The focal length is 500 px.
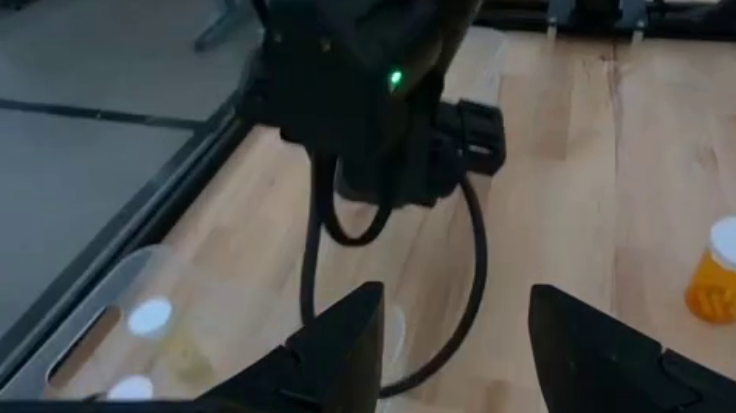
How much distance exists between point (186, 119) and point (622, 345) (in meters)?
2.401

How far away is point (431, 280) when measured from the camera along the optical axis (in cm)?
39.2

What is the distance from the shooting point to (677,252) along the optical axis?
0.376 metres

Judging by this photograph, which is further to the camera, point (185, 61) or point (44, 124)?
point (185, 61)

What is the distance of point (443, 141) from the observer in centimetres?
31.0

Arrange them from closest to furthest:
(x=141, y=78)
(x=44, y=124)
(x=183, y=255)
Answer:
(x=183, y=255) → (x=44, y=124) → (x=141, y=78)

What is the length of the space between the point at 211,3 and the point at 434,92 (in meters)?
3.328

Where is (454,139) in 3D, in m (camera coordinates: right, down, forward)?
(0.057, -0.043, 0.325)

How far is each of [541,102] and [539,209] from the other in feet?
0.556

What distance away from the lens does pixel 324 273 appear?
41.3cm

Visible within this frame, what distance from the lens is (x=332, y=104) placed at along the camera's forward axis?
21.2 cm

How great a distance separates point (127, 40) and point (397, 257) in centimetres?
306.1

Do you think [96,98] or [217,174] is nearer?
[217,174]

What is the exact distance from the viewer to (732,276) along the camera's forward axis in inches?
11.62

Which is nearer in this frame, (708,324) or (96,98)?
(708,324)

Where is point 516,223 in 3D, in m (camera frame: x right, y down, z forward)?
(0.129, 0.015, 0.423)

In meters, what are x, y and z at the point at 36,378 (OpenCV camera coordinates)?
(-0.231, 0.121, 0.370)

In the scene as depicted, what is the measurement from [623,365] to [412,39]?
0.582 ft

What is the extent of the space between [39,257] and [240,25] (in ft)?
5.667

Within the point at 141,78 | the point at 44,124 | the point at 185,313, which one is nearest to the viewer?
the point at 185,313

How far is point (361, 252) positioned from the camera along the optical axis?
1.390 ft

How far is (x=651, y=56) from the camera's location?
588 mm

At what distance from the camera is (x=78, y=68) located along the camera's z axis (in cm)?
279.2
